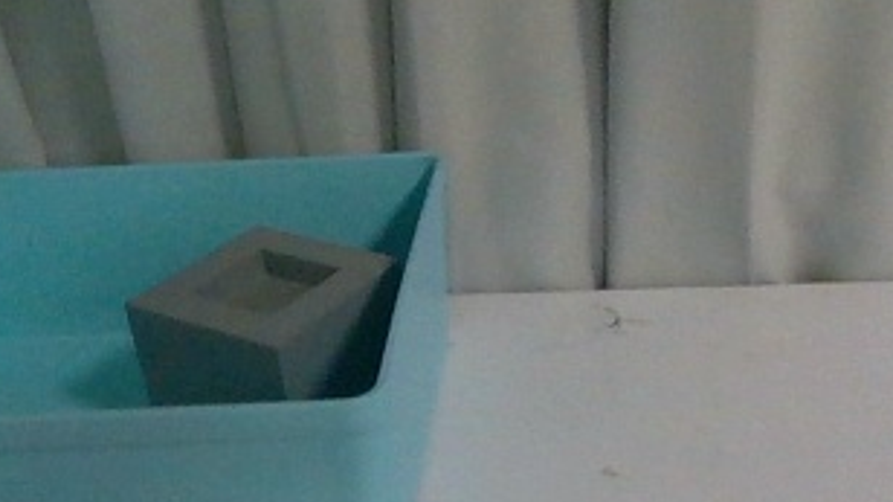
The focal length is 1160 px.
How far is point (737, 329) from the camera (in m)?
0.651
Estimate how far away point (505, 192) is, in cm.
66.0
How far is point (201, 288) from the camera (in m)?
0.528
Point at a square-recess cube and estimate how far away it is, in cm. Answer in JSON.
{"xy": [265, 317], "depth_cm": 50.2}
